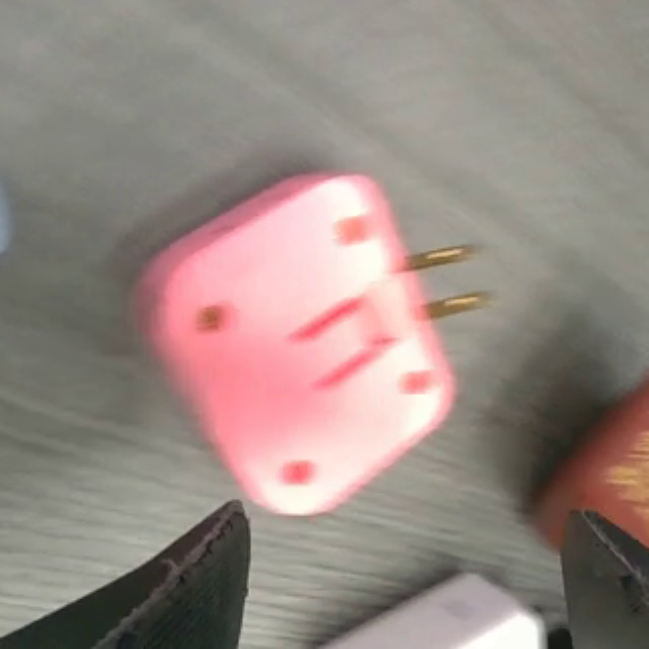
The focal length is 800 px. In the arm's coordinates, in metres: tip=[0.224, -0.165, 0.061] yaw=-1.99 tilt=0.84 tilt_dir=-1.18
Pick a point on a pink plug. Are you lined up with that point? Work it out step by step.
Pink plug: at (304, 336)
Where the gripper would land, going straight down: (312, 473)
Gap right in the image ≈ 0.000 m
Gap up in the image ≈ 0.030 m
Image right, in the arm's axes = (cos(yaw), sin(yaw)) = (cos(-1.99), sin(-1.99)) = (-0.407, -0.913)
Image up, in the arm's axes = (-sin(yaw), cos(yaw)) = (0.913, -0.407)
Move = gap right × image right + gap up × image up = 0.000 × (-0.407, -0.913) + 0.030 × (0.913, -0.407) = (0.027, -0.012) m
New position = tip + move = (0.224, -0.165) + (0.027, -0.012) = (0.251, -0.177) m
Distance to move = √(0.027² + (-0.012)²) = 0.030 m
Lined up (within 0.02 m)? 0.030 ≥ 0.02, so no
